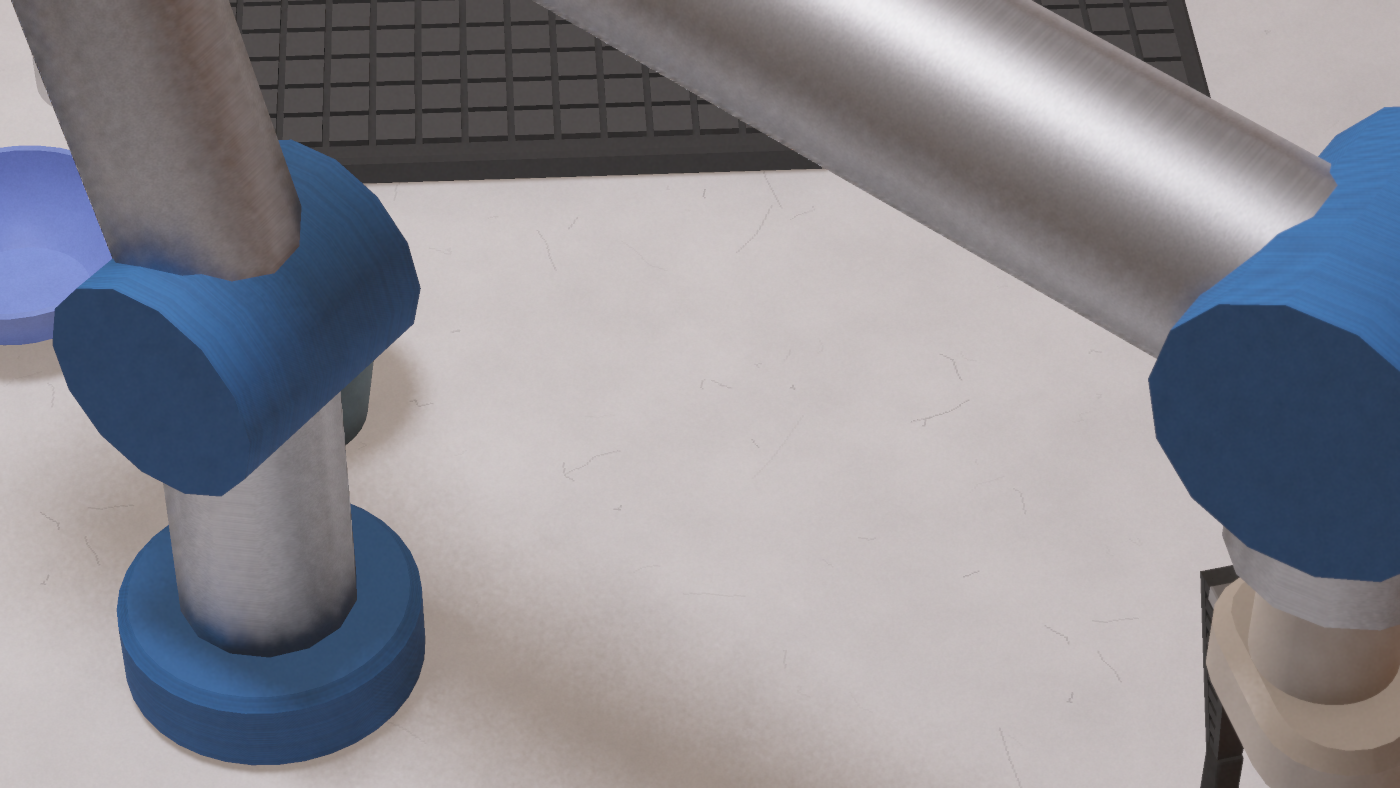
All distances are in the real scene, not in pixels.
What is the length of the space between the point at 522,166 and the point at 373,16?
0.373ft

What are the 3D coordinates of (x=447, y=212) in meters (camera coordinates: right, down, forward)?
(-0.103, -0.074, 1.408)

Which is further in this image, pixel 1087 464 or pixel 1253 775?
pixel 1087 464

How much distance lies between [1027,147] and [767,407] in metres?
0.498

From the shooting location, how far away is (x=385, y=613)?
120.1 centimetres

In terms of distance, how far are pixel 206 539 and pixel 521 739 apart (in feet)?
0.448

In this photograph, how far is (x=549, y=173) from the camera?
1421 millimetres

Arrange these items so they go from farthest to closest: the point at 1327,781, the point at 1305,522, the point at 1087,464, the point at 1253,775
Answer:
the point at 1087,464, the point at 1253,775, the point at 1327,781, the point at 1305,522

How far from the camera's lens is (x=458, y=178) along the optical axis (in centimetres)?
142.0

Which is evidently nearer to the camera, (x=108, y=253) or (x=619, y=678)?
(x=619, y=678)

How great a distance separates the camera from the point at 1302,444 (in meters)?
0.812

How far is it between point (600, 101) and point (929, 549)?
274mm

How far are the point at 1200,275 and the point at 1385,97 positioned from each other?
0.675m

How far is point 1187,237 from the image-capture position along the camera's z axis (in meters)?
0.824

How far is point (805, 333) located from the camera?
4.456 feet

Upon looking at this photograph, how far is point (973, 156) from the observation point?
0.842 m

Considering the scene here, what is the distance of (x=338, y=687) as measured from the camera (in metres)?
1.179

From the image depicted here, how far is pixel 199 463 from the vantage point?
1.099 metres

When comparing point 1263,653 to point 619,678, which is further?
point 619,678

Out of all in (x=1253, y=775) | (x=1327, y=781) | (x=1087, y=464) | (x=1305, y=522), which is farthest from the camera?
(x=1087, y=464)

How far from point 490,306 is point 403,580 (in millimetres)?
186

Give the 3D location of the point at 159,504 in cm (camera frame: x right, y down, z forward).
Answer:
(-20.1, 4.1, 128.7)

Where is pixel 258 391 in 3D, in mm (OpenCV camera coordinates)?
(-137, -1, 1073)
